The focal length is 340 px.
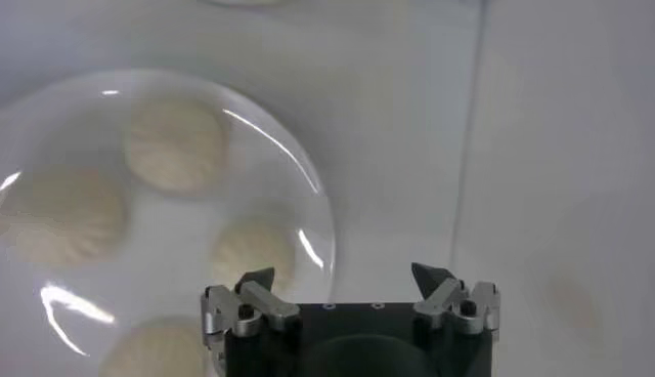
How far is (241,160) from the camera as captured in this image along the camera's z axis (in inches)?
12.64

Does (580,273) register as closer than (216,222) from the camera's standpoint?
No

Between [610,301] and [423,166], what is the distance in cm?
38.6

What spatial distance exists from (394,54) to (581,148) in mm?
331

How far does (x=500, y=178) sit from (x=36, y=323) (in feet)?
1.67

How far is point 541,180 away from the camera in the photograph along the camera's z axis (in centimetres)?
46.8

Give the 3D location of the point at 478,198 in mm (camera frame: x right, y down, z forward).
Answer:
(188, 4, 427)

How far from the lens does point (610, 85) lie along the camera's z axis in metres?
0.52

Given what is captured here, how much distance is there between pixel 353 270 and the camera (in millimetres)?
372

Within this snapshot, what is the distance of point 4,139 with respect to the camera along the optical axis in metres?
0.25

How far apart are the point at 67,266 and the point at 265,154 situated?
7.48 inches

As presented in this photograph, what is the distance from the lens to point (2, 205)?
255 millimetres

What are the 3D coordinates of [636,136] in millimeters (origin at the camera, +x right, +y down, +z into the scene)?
(494, -94, 539)

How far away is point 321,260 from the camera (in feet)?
1.13

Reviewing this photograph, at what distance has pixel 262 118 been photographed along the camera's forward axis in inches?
12.52

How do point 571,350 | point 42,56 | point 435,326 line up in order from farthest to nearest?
1. point 571,350
2. point 42,56
3. point 435,326

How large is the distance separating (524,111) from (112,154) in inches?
19.43

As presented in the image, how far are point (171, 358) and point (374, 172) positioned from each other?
10.73 inches

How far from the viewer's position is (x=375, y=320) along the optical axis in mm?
150

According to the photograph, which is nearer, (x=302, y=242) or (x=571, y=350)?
(x=302, y=242)

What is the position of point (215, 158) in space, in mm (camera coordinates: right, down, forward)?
(-107, -34, 314)

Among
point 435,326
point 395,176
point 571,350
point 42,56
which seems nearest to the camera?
point 435,326
